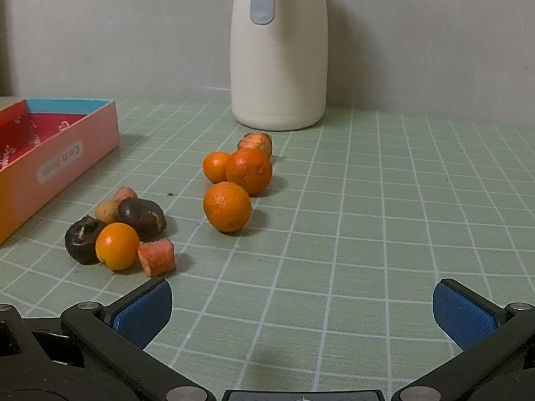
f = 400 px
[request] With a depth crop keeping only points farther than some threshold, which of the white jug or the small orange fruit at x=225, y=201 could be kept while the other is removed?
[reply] the white jug
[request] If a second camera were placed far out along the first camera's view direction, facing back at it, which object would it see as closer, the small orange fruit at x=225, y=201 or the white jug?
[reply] the white jug
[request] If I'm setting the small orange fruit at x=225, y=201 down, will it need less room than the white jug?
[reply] yes
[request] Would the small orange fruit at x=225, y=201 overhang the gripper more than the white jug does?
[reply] no
